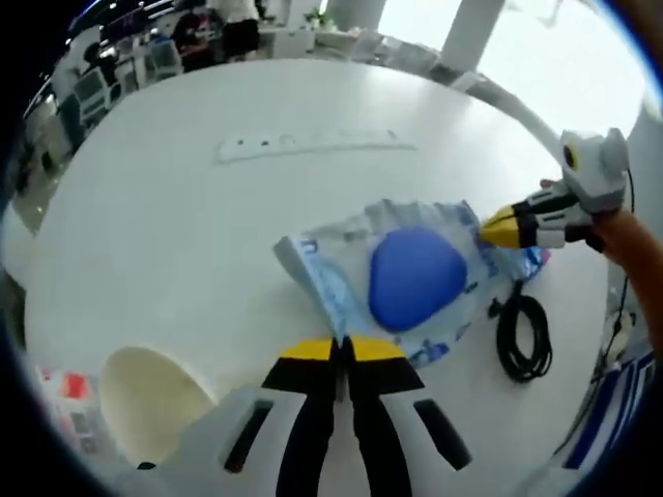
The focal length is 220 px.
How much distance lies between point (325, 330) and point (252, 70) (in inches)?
25.72

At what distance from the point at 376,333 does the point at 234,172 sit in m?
0.21

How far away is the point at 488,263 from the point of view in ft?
0.65

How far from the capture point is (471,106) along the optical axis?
689mm

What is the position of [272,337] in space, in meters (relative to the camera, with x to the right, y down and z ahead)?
(-0.047, 0.066, 0.138)

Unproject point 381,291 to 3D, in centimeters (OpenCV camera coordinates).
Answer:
(2.6, 3.1, 13.7)

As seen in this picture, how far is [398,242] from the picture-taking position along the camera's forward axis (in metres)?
0.15

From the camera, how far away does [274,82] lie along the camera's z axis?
384mm

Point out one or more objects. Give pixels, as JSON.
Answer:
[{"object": "cream bowl", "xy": [145, 399]}, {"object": "clear plastic bag", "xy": [404, 280]}, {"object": "coiled black cable", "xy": [523, 337]}]

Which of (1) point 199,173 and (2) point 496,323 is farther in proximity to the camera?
(1) point 199,173

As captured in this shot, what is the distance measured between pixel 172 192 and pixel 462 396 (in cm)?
34.5

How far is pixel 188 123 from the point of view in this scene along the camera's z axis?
25.6 centimetres

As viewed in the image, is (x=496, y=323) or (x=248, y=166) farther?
(x=248, y=166)

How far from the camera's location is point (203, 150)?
22.5cm

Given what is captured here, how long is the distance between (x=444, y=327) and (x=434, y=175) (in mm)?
209

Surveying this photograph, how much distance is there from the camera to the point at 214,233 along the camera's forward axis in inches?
6.69

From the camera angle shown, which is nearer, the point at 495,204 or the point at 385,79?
the point at 495,204

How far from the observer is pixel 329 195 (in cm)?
21.8
